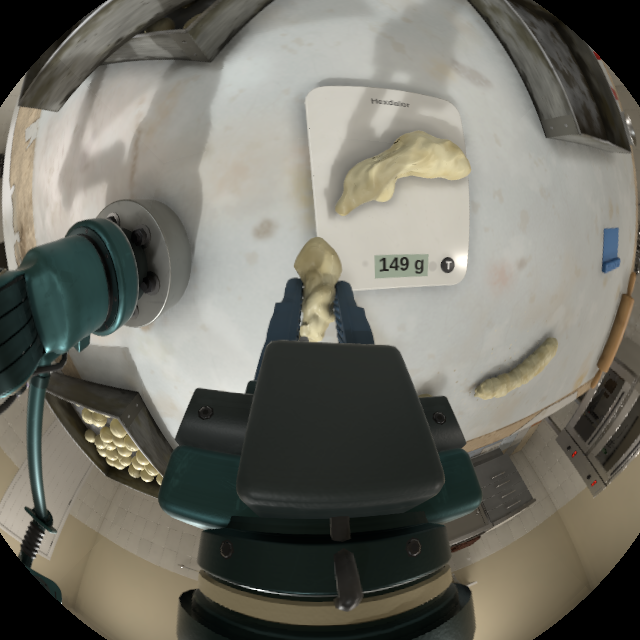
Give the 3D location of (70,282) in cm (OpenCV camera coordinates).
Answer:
(-17.2, -2.6, 9.1)

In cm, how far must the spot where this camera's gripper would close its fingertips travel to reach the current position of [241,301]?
12.3

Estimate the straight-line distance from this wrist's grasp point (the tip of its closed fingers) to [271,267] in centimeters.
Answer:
9.3

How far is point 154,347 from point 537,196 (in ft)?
1.98

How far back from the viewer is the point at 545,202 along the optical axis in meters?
0.20

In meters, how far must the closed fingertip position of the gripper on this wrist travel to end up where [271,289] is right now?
0.10

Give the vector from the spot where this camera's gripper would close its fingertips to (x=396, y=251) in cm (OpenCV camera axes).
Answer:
(7.8, -4.7, 4.9)

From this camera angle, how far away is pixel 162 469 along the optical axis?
32.8 centimetres

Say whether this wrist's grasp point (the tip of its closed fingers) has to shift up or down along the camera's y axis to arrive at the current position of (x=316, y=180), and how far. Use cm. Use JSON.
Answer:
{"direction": "up", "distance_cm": 10.6}

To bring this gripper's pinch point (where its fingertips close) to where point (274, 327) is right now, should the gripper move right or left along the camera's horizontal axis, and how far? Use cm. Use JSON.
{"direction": "left", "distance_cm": 2.0}

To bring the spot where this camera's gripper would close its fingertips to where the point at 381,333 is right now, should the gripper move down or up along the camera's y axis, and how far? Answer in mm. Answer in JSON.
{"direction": "down", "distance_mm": 38}

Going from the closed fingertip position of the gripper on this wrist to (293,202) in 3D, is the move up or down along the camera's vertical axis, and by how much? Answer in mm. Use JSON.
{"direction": "up", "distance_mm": 96}

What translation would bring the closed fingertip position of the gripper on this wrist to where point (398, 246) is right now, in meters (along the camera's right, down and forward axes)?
(0.079, -0.051, 0.047)

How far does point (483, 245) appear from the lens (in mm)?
229

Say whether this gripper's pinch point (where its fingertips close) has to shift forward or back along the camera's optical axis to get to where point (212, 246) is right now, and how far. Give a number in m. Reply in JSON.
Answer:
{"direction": "forward", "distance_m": 0.058}

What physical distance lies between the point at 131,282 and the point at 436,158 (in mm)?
282

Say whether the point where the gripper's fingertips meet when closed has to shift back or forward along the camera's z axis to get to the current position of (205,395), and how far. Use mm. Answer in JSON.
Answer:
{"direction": "back", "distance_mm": 107}

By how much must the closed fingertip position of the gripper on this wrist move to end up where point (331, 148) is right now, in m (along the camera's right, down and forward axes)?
(0.012, -0.137, 0.006)

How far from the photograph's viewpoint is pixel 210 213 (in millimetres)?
210

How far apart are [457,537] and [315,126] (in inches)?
101.49
